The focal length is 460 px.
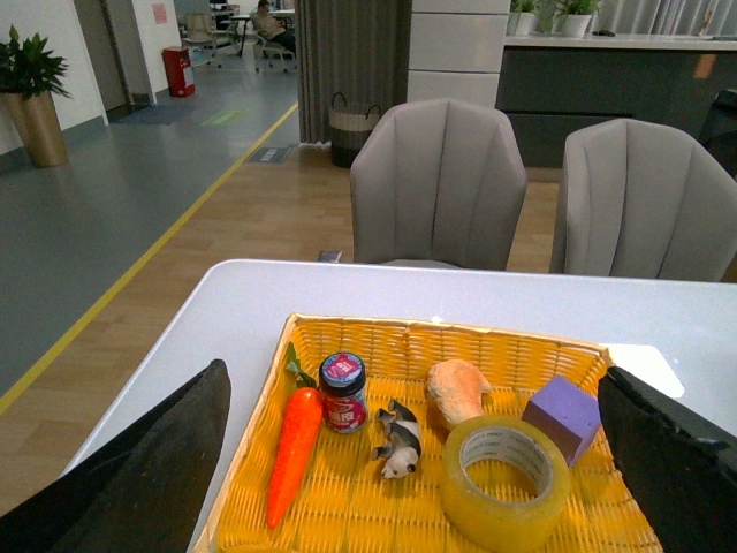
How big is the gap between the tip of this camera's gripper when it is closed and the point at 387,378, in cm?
46.6

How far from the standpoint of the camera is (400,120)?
101.3 cm

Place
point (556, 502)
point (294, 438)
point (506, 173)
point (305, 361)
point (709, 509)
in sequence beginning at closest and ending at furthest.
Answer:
point (709, 509), point (556, 502), point (294, 438), point (305, 361), point (506, 173)

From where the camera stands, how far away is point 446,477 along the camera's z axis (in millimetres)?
400

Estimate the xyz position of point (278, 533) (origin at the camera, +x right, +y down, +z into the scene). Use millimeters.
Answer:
(-77, 217, 394)

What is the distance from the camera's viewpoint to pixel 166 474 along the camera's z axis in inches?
2.93

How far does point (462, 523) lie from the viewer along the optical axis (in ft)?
1.29

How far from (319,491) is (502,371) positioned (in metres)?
0.25

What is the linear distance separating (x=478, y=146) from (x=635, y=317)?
0.49m

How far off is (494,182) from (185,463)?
1.00 m

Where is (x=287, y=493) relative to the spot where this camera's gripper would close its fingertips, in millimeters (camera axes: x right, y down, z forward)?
(-82, 169, 311)

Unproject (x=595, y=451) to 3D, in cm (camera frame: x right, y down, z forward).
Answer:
(23.7, 17.4, 47.3)

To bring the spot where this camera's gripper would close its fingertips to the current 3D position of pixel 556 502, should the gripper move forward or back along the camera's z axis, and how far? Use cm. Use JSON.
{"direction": "forward", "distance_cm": 27.3}

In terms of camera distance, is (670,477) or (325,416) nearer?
(670,477)

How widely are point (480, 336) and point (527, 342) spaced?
0.06 meters

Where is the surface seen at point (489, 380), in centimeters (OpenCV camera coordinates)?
(14.7, 11.7, 55.1)

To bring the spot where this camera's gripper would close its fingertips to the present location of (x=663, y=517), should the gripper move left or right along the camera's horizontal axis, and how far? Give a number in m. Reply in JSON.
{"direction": "right", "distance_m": 0.043}

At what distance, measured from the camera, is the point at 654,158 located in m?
0.96

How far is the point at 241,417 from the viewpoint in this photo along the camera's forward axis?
0.52m

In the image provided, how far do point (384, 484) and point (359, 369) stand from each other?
4.40 inches

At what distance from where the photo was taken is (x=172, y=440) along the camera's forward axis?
0.08 metres

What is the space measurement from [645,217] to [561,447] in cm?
74.5

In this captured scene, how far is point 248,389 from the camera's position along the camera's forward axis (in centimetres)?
55.8

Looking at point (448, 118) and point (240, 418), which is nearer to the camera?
point (240, 418)

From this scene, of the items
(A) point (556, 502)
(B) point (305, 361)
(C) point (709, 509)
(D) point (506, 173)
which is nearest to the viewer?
(C) point (709, 509)

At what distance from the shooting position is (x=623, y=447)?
0.288 ft
